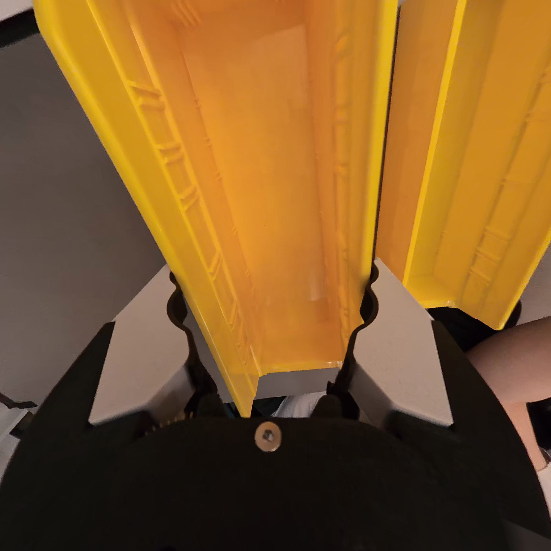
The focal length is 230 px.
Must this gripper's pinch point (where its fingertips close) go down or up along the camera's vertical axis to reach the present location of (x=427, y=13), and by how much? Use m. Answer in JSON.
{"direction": "up", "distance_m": 0.142}

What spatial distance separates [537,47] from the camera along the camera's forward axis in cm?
16.1

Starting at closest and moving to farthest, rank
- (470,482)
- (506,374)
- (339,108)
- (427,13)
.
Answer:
(470,482) < (339,108) < (427,13) < (506,374)

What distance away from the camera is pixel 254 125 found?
17.5 centimetres

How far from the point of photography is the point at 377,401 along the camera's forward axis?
6.3cm

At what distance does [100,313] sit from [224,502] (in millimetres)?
415

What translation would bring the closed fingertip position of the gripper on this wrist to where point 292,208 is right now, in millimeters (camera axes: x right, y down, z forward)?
(16, -46, 55)

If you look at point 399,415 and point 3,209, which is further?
point 3,209

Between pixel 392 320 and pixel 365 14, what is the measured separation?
0.11m

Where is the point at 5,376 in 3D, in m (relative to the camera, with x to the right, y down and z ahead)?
(-0.529, 0.197, 0.453)

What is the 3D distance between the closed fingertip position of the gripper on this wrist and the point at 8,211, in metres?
0.35

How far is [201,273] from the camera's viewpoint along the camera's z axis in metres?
0.14

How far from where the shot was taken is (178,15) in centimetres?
13.4

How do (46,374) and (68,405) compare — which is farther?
(46,374)

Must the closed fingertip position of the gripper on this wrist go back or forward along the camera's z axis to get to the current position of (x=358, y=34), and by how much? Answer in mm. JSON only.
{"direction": "back", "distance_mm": 64}

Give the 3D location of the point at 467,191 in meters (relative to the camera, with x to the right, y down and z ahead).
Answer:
(0.196, -0.085, 0.235)

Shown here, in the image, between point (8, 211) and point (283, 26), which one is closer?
point (283, 26)

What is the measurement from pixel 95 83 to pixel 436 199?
301 millimetres

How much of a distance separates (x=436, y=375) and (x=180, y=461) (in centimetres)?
6.9

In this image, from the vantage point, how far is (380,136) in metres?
0.09

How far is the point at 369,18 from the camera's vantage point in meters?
0.08

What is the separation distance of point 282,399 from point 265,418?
2.182 ft

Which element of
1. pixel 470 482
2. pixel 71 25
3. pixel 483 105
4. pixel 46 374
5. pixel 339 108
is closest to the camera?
pixel 470 482

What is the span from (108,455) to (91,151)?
0.30 m

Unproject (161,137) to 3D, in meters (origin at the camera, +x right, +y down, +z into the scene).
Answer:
(-0.059, -0.071, 0.119)

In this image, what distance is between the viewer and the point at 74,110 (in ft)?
0.72

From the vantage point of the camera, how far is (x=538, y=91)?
16.5 centimetres
